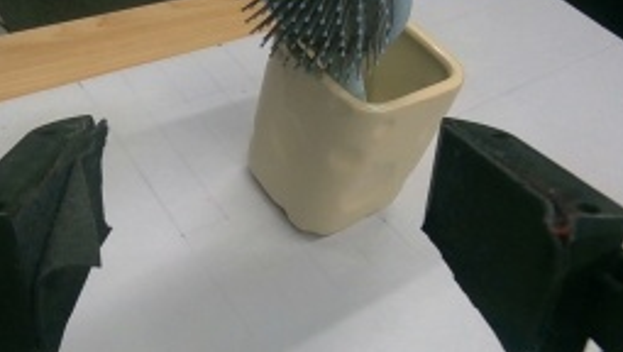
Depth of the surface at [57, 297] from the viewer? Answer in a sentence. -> The distance from the camera to the surface at [57, 297] is 8.4 centimetres.
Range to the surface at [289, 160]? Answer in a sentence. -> The distance between the lens and the surface at [289, 160] is 29.5 centimetres.
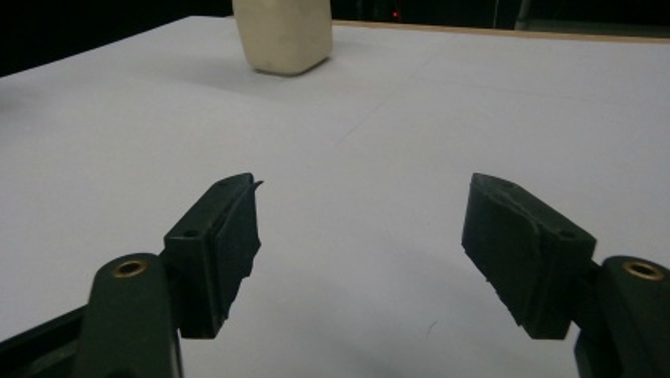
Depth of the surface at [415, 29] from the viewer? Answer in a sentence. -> The distance from the camera to the surface at [415, 29] is 46.1 centimetres.
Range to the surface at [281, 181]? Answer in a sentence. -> The distance between the lens and the surface at [281, 181] is 22.1 centimetres.
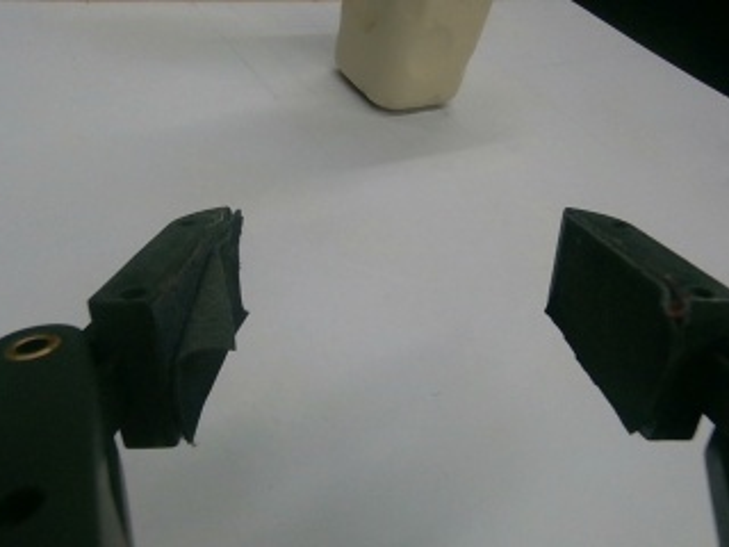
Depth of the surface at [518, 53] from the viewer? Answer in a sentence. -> The distance from the camera to the surface at [518, 53] is 50.3 centimetres.
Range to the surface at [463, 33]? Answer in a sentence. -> The distance between the lens and the surface at [463, 33] is 32.9 centimetres.
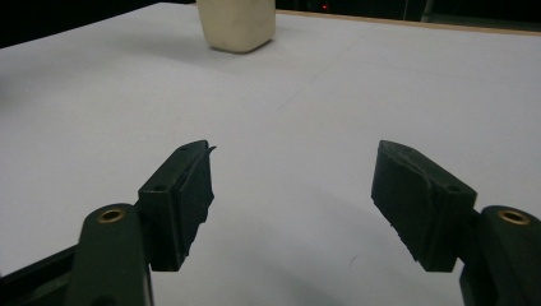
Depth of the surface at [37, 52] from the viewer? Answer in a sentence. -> The distance from the camera to the surface at [37, 52] is 41.7 centimetres.
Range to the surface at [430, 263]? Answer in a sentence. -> The distance between the lens and the surface at [430, 263] is 7.8 centimetres.
